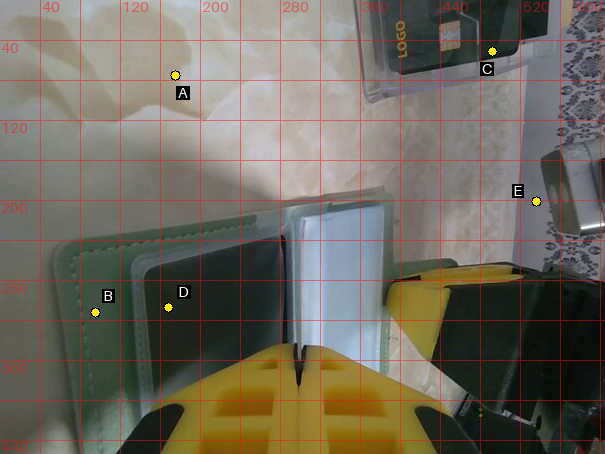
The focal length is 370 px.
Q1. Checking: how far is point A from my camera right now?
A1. 9.8 cm or so.

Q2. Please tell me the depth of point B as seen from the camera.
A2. It's roughly 8.7 cm from the lens.

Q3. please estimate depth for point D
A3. Its depth is about 9.9 cm.

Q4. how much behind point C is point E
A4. Point E sits 42.5 cm further back.

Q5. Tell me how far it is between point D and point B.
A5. Somewhere around 1.8 cm.

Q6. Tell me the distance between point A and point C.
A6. Looks like 13.8 cm.

